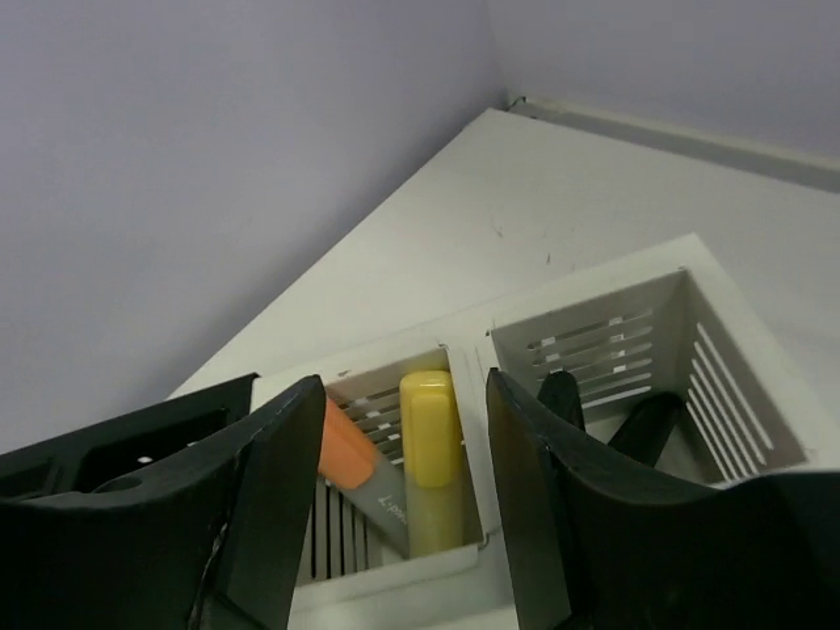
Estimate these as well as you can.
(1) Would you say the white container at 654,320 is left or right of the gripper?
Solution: right
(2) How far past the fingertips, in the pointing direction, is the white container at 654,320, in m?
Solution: 0.044 metres
